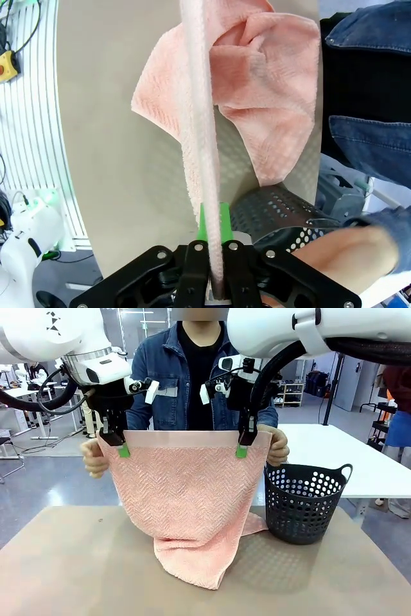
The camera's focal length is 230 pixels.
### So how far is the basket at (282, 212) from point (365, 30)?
About 14.6 inches

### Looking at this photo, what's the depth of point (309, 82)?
About 18.7 inches

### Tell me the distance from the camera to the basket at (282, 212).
About 14.7 inches

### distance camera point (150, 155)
About 19.1 inches

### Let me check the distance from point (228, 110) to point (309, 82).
About 8.1 inches

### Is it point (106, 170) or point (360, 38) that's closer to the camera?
Point (360, 38)

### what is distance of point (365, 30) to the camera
About 12.1 inches

